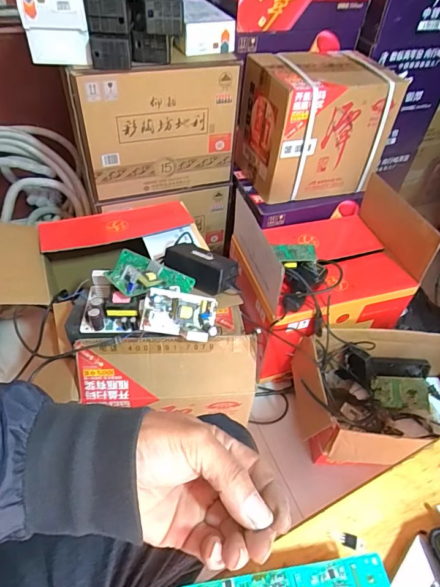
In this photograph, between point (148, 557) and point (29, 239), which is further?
point (29, 239)

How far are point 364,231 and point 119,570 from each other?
3.193ft

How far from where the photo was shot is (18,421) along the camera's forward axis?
249 mm

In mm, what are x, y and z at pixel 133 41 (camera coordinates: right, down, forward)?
(-177, -516, 813)

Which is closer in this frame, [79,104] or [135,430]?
[135,430]

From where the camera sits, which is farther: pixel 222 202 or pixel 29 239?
pixel 222 202

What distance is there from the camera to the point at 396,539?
0.335 metres

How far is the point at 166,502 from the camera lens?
0.270m

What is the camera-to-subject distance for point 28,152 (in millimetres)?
1194

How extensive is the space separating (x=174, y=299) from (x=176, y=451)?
401 mm

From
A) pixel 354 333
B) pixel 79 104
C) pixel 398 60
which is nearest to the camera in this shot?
pixel 79 104

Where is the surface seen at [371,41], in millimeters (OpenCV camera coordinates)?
(378, -629, 990)

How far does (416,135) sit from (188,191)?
0.759 meters

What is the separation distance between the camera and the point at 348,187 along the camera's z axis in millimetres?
1066

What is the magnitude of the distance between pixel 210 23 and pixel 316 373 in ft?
2.611

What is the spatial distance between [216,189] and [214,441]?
957 millimetres

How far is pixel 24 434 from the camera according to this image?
25.1 centimetres

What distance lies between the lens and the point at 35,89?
1102 millimetres

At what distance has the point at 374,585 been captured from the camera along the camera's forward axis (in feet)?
0.916

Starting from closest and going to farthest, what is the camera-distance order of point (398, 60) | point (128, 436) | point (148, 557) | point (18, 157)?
point (128, 436), point (148, 557), point (398, 60), point (18, 157)

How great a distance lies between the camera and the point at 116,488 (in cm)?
24.3

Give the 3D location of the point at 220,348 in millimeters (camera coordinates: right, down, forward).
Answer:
(1, 95, 678)

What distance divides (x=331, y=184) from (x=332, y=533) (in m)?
0.888
